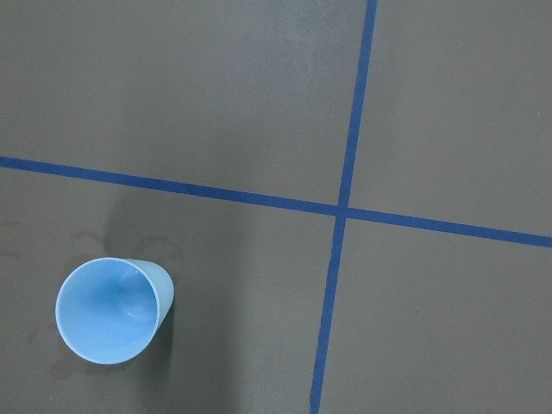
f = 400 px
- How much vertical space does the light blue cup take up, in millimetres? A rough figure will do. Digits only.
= 80
